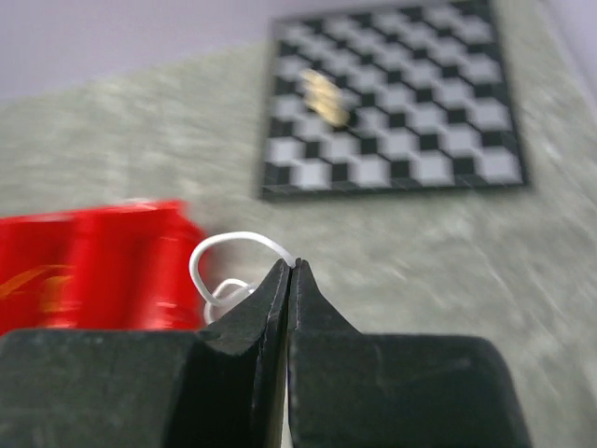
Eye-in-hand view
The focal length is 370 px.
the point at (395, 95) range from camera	47.6cm
